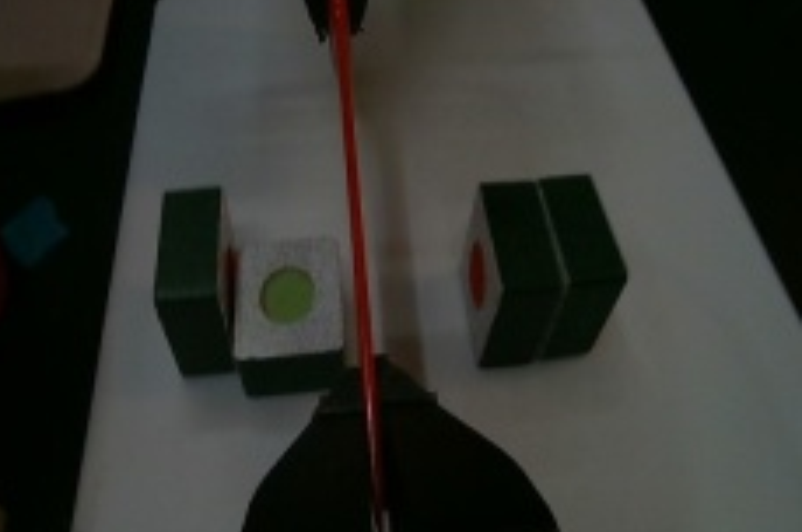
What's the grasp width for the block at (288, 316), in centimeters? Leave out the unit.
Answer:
3.7
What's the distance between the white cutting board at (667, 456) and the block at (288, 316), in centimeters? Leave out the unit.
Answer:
14.3
